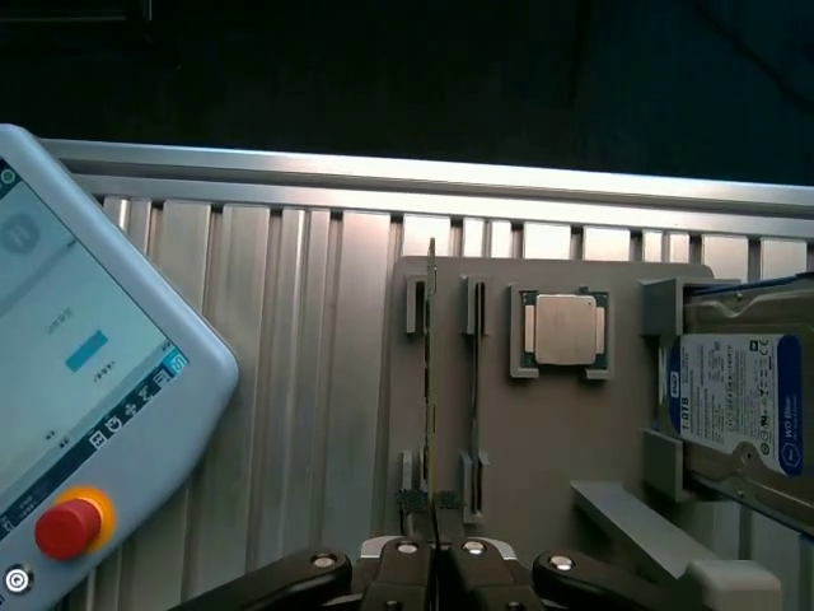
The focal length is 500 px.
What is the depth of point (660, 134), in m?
1.208
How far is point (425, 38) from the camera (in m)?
1.209
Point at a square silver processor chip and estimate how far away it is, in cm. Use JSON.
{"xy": [566, 318], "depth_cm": 30.6}
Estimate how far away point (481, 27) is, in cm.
121.5
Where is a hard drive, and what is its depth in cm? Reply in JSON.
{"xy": [739, 369], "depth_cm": 23.8}
